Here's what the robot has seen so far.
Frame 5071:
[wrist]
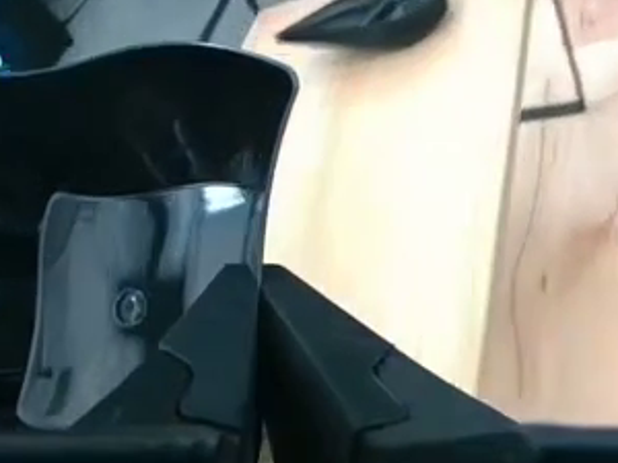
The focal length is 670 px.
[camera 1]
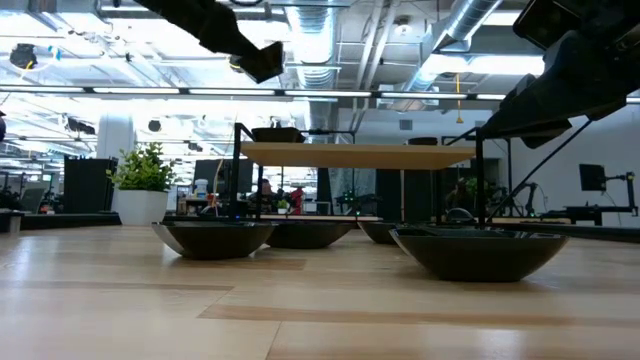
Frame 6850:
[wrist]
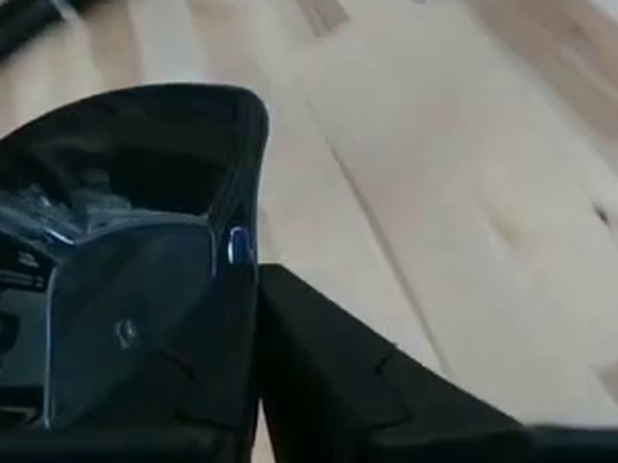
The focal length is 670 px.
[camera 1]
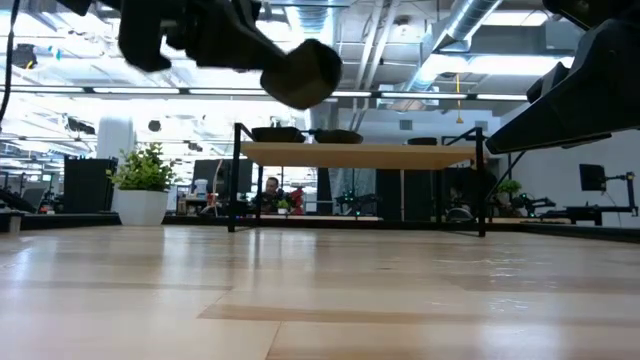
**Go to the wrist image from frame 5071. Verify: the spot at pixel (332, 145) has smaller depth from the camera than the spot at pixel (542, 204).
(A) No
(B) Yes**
(B) Yes

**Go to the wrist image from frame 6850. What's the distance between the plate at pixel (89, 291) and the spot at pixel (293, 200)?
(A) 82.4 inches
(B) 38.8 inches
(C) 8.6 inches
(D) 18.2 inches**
(C) 8.6 inches

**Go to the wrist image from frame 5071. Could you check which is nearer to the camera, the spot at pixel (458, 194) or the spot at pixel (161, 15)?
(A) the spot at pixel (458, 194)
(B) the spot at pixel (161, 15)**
(A) the spot at pixel (458, 194)

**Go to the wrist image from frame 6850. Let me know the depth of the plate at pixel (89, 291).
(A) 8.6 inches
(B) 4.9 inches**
(B) 4.9 inches

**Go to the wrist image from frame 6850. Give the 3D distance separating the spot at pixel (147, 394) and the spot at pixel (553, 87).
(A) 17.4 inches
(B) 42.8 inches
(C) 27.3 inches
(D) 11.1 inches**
(D) 11.1 inches

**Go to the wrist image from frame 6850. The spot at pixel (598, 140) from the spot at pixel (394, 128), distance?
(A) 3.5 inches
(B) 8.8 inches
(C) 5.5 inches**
(A) 3.5 inches

